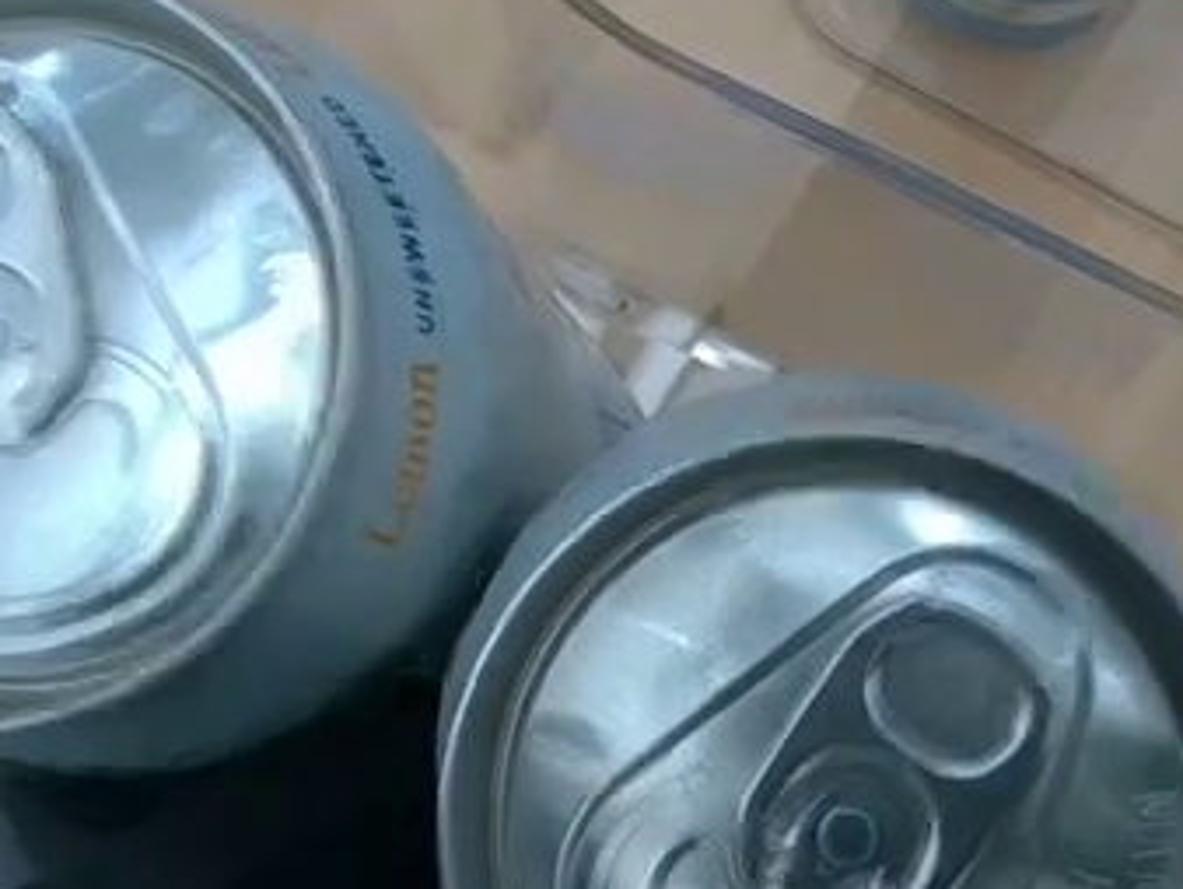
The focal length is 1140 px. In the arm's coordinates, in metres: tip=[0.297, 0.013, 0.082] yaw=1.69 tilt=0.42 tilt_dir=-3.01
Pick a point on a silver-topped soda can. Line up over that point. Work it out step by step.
Silver-topped soda can: pixel (855, 785)
Going straight down, the gripper lands at: (842, 738)
Offset right in the picture ≈ -0.002 m
Offset up in the picture ≈ 0.000 m
Picture right, in the arm's axes = (cos(yaw), sin(yaw)) = (cos(1.69), sin(1.69)) = (-0.119, 0.993)
Picture up, in the arm's axes = (-sin(yaw), cos(yaw)) = (-0.993, -0.119)
Move = offset right · picture right + offset up · picture up = -0.002 · (-0.119, 0.993) + 0.000 · (-0.993, -0.119) = (0.000, -0.002) m
Target = tip + move = (0.297, 0.013) + (0.000, -0.002) = (0.297, 0.011) m
Length of the move = √(0.000² + (-0.002)²) = 0.002 m
Already lined up (within 0.02 m)? 0.002 < 0.02, so yes
